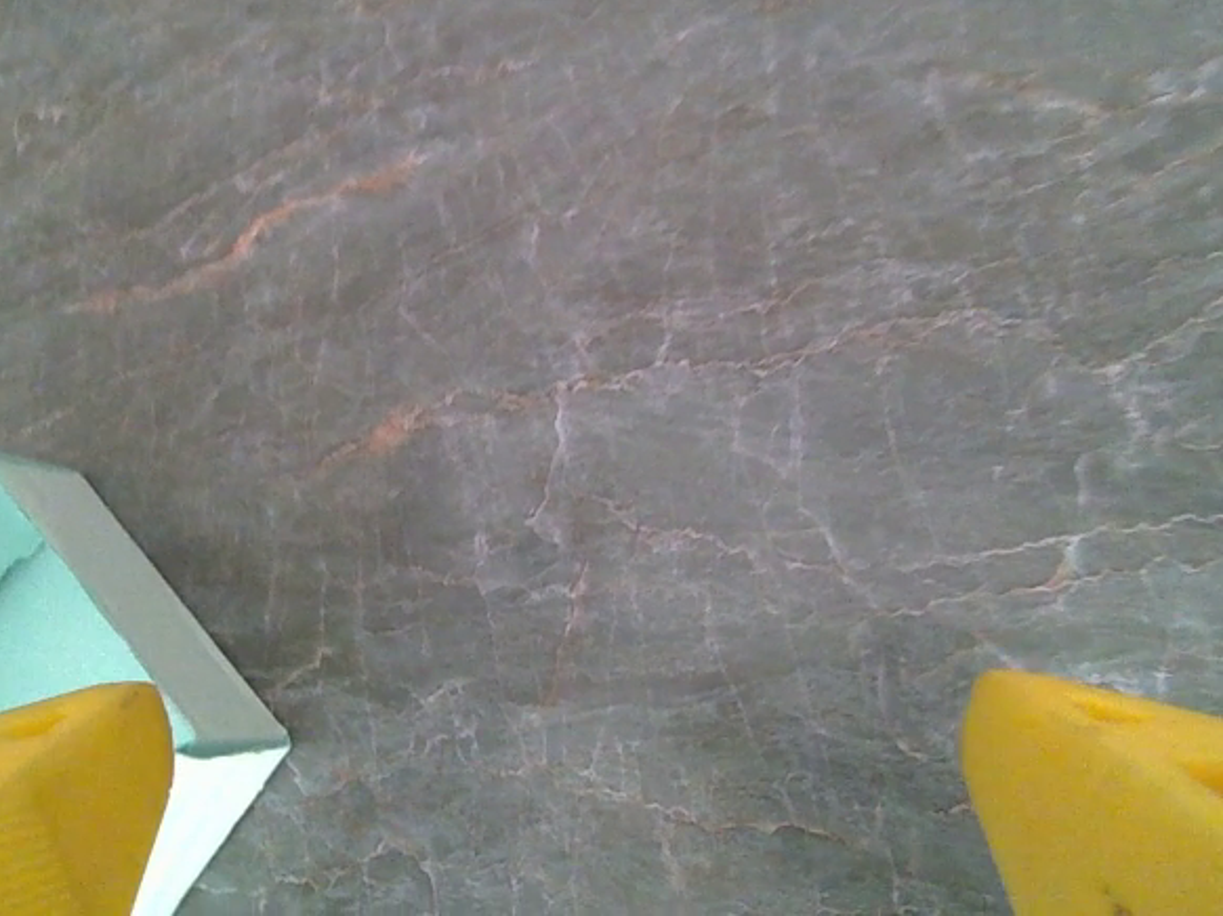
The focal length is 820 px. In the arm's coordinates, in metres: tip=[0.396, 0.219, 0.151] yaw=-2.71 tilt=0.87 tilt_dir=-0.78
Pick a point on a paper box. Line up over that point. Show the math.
Paper box: pixel (19, 599)
Spot straight below the gripper: (760, 707)
Gap right in the image ≈ -0.276 m
Gap up in the image ≈ 0.037 m
Image right, in the arm's axes = (cos(yaw), sin(yaw)) = (cos(-2.71), sin(-2.71)) = (-0.908, -0.418)
Image up, in the arm's axes = (-sin(yaw), cos(yaw)) = (0.418, -0.908)
Move = gap right × image right + gap up × image up = -0.276 × (-0.908, -0.418) + 0.037 × (0.418, -0.908) = (0.266, 0.082) m
New position = tip + move = (0.396, 0.219) + (0.266, 0.082) = (0.662, 0.301) m
Distance to move = √(0.266² + 0.082²) = 0.278 m
Lined up before the move (within 0.02 m)? 0.278 ≥ 0.02, so no
